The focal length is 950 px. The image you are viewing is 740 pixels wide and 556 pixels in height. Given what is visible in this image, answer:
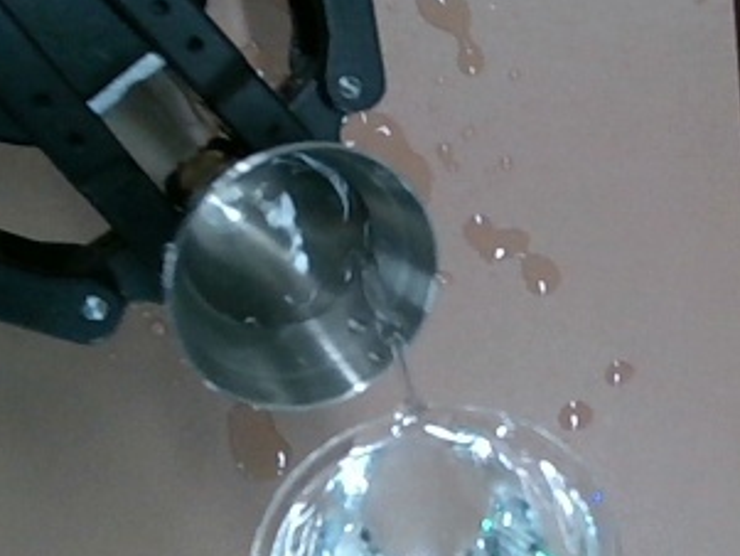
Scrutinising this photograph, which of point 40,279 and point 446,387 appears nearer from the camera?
point 40,279

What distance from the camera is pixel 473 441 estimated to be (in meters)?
0.158

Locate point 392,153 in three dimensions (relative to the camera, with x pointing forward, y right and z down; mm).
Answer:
(288, 7, -37)

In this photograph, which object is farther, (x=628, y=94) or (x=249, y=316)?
(x=628, y=94)

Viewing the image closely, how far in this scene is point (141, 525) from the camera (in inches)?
12.94

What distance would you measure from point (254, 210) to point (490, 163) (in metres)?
0.153

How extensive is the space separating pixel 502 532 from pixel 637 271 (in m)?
0.183

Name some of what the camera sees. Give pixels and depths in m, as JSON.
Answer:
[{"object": "steel cup", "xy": [303, 274], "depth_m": 0.160}]

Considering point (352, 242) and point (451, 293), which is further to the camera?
point (451, 293)

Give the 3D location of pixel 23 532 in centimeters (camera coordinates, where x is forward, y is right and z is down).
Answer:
(32.4, -11.0, 8.2)

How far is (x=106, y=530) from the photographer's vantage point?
327 mm

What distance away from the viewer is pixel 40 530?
0.324m

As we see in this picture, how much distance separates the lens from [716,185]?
1.003 feet

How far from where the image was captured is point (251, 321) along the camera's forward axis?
6.26 inches

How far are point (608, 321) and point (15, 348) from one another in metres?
0.187

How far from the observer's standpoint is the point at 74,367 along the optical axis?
0.303m

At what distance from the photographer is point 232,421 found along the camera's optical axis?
317mm
